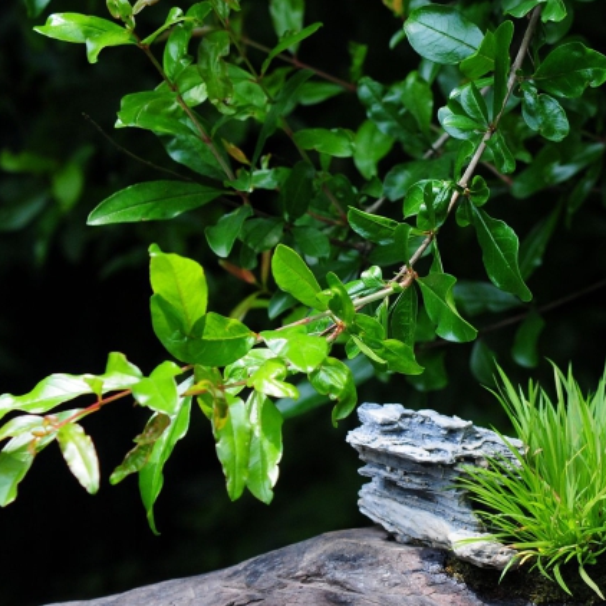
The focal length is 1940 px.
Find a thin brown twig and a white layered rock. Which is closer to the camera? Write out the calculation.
Thin brown twig: at (467, 175), depth ≈ 73.1 cm
White layered rock: at (425, 478), depth ≈ 80.9 cm
Comparison: 73.1 < 80.9
Closer: thin brown twig
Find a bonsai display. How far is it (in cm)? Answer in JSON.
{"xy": [491, 539], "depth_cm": 77.6}
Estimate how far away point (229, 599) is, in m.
0.811
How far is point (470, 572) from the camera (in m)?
0.792
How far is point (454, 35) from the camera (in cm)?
75.3
